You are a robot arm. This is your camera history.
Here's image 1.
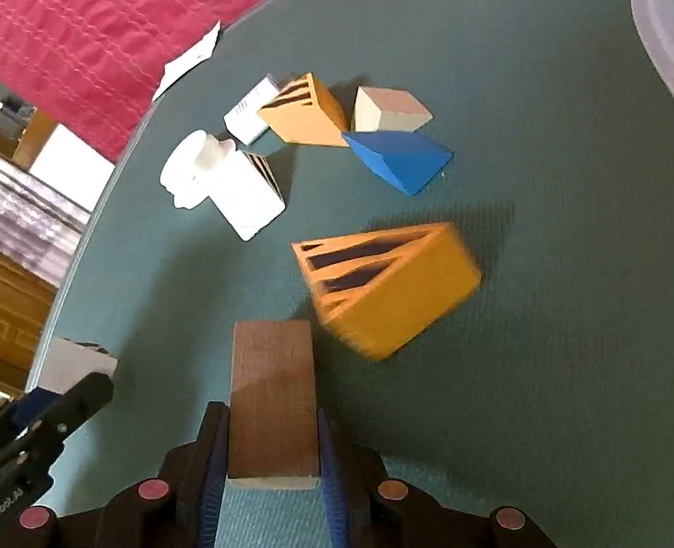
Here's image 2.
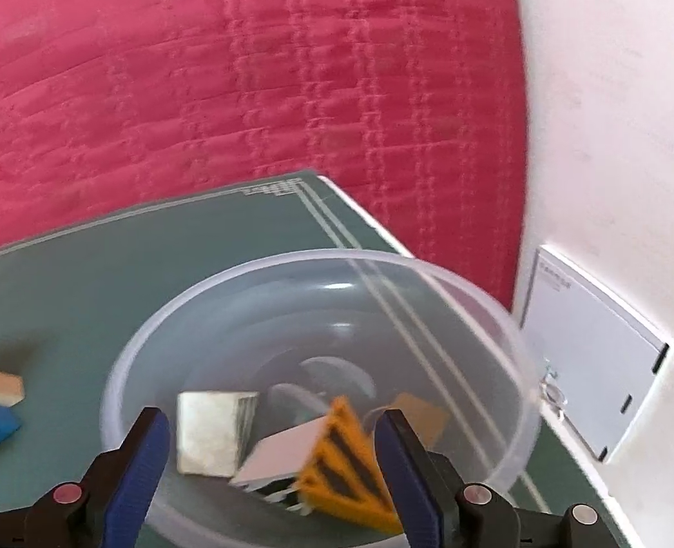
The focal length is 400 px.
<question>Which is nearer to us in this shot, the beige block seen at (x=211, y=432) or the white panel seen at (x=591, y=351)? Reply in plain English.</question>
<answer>Checking the beige block seen at (x=211, y=432) against the white panel seen at (x=591, y=351), the one with less depth is the beige block.</answer>
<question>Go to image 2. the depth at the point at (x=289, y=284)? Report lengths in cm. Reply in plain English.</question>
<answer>The distance between the lens and the point at (x=289, y=284) is 28.5 cm.</answer>
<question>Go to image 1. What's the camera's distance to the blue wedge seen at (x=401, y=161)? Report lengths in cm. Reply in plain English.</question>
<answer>The distance between the lens and the blue wedge seen at (x=401, y=161) is 14.1 cm.</answer>
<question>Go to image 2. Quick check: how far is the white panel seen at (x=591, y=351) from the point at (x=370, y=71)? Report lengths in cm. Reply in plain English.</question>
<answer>Between the white panel seen at (x=591, y=351) and the point at (x=370, y=71), the distance is 69.2 cm.</answer>
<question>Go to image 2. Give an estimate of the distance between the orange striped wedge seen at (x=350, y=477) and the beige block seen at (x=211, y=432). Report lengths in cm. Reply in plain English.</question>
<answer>As the crow flies, the orange striped wedge seen at (x=350, y=477) to the beige block seen at (x=211, y=432) is 8.0 cm.</answer>
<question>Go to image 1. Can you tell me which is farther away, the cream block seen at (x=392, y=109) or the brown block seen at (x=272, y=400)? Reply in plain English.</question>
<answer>Of the cream block seen at (x=392, y=109) and the brown block seen at (x=272, y=400), the more distant from the viewpoint is the cream block.</answer>
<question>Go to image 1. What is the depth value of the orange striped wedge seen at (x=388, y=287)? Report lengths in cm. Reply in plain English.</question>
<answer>The range from the camera to the orange striped wedge seen at (x=388, y=287) is 10.4 cm.</answer>
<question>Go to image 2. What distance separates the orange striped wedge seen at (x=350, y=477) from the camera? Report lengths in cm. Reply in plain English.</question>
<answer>The distance from the camera to the orange striped wedge seen at (x=350, y=477) is 12.5 cm.</answer>
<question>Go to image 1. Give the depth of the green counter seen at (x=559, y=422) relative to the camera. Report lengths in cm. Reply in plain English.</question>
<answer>From the lens, the green counter seen at (x=559, y=422) is about 8.4 cm away.</answer>
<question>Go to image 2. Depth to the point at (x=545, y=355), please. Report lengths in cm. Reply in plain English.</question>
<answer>The point at (x=545, y=355) sits 86.6 cm from the camera.</answer>
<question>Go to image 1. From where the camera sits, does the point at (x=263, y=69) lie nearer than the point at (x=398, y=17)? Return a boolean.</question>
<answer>False</answer>
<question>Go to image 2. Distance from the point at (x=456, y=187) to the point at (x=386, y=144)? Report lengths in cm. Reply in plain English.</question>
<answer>The segment joining the point at (x=386, y=144) and the point at (x=456, y=187) has a length of 17.5 cm.</answer>
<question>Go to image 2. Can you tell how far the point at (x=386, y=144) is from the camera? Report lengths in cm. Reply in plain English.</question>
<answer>Measured from the camera, the point at (x=386, y=144) is 68.4 cm away.</answer>
